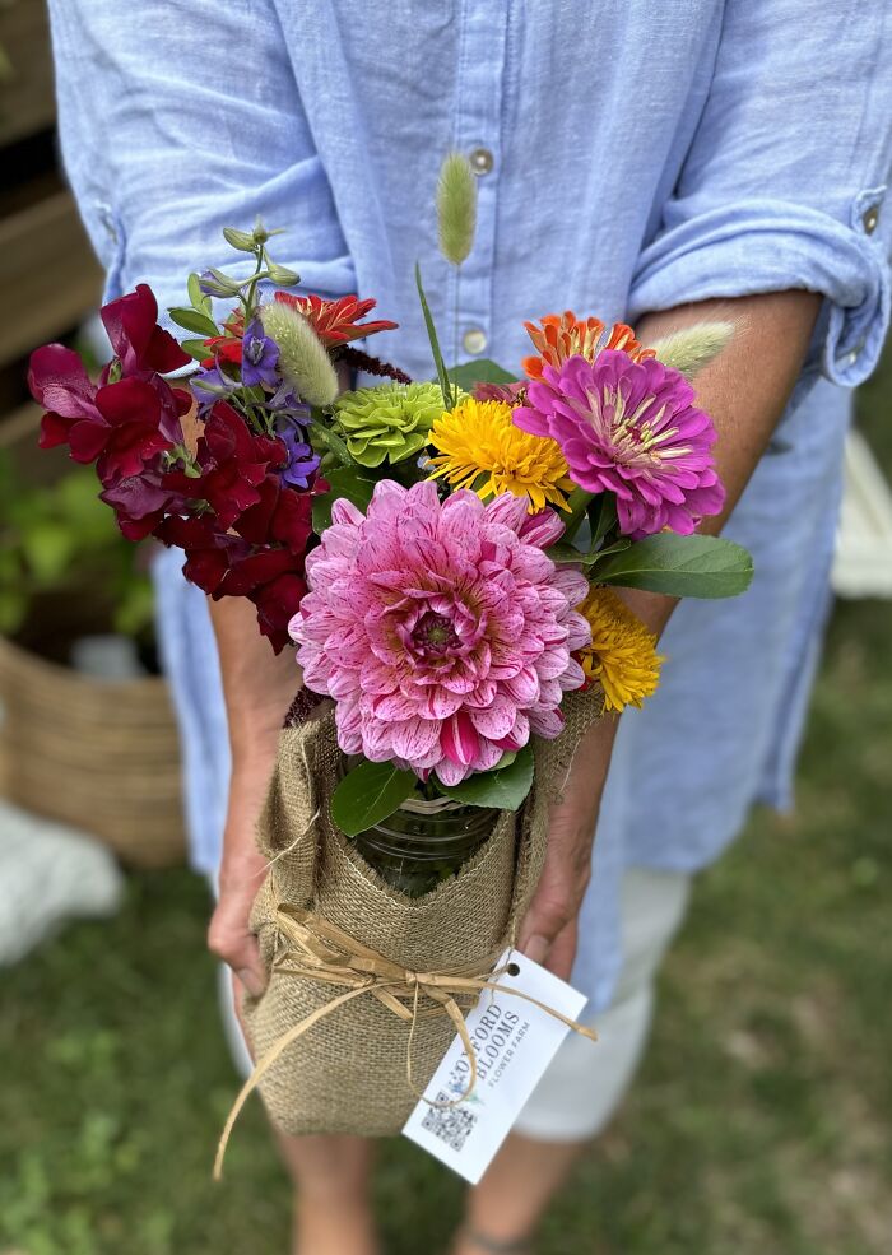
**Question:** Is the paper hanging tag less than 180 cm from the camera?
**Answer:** yes

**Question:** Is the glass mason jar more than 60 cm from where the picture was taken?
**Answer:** yes

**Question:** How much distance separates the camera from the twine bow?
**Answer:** That's 77.3 cm.

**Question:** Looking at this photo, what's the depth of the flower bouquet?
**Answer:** I'd estimate 67.0 cm.

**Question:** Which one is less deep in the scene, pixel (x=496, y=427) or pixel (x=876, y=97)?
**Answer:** Pixel (x=496, y=427) sits closer.

